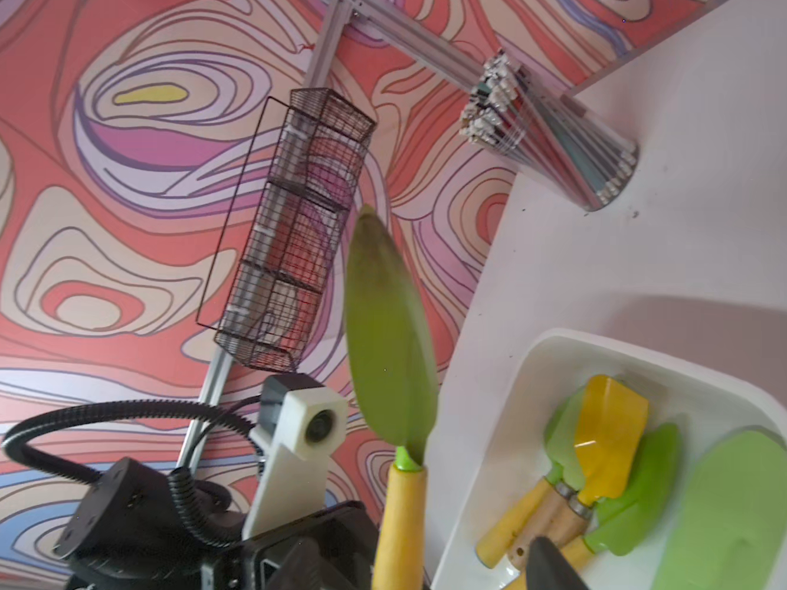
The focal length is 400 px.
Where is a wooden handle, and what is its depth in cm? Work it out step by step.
Location: (493, 547)
Opposite edges: (480, 560), (549, 482)
Span in pixels = √((549 - 480)² + (560 - 482)²) = 104 px
True span ≈ 10.0 cm
Distance from the camera = focal length × true span / span in pixels = 400 × 10.0 / 104 = 38.5 cm
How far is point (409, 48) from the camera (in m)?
0.67
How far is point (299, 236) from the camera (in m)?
0.67
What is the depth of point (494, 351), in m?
0.59
